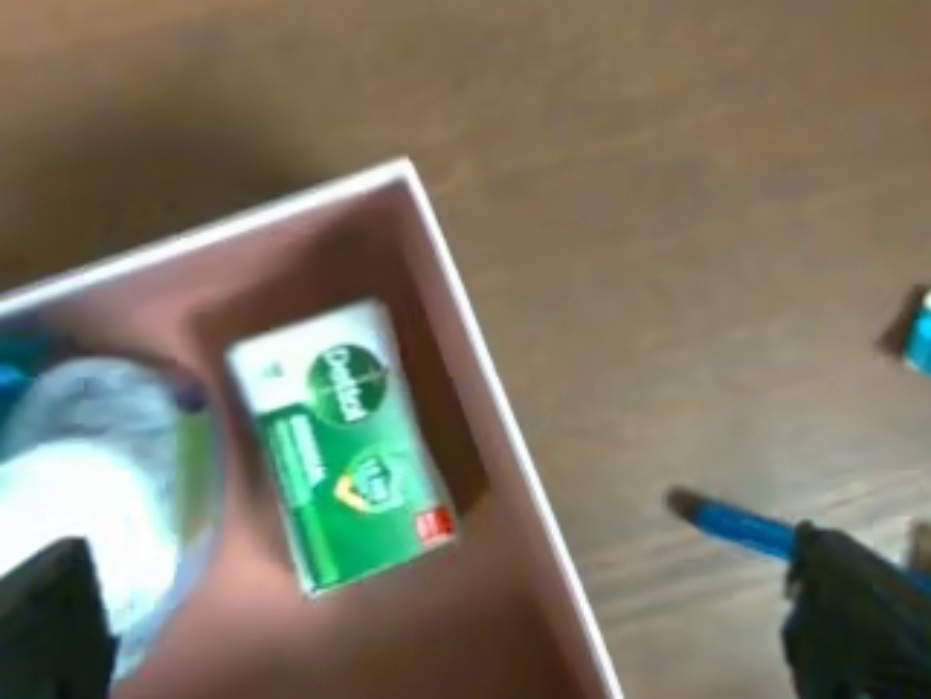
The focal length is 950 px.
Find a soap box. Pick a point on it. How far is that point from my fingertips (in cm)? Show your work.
Where the fingertips would meet: pixel (448, 585), depth ≈ 9.5 cm
Soap box: pixel (349, 451), depth ≈ 31.8 cm
Forward = object depth - fingertip depth = 31.8 - 9.5 = 22.3 cm
Right of the fingertips ≈ -3.6 cm
Down from the fingertips ≈ 3.4 cm
Distance = √(forward² + right² + down²) = √(22.3² + (-3.6)² + 3.4²) = 22.8 cm
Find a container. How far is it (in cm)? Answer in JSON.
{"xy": [485, 395], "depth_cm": 27.7}
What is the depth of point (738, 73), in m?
0.391
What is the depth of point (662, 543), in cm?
35.5
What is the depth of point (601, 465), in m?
0.358
